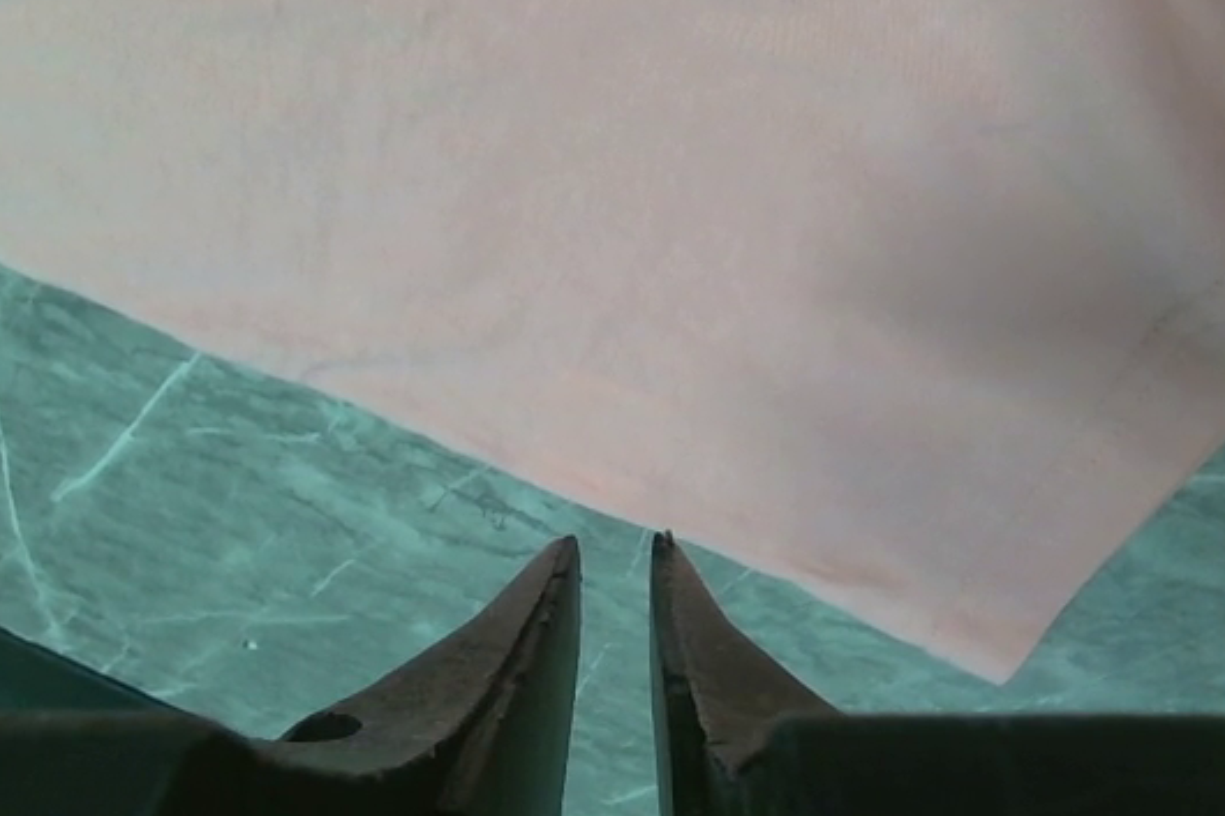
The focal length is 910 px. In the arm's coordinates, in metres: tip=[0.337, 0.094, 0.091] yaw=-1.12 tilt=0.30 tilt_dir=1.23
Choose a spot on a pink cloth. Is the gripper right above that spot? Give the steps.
Pink cloth: at (860, 243)
Going straight down, the gripper lands at: (697, 322)
Error right in the image ≈ 0.035 m
Error up in the image ≈ 0.023 m
Image right, in the arm's axes = (cos(yaw), sin(yaw)) = (cos(-1.12), sin(-1.12)) = (0.436, -0.900)
Image up, in the arm's axes = (-sin(yaw), cos(yaw)) = (0.900, 0.436)
Move = error right × image right + error up × image up = 0.035 × (0.436, -0.900) + 0.023 × (0.900, 0.436) = (0.036, -0.021) m
Target = tip + move = (0.337, 0.094) + (0.036, -0.021) = (0.373, 0.073) m
Length of the move = √(0.036² + (-0.021)²) = 0.042 m
Lined up (within 0.02 m)? 0.042 ≥ 0.02, so no
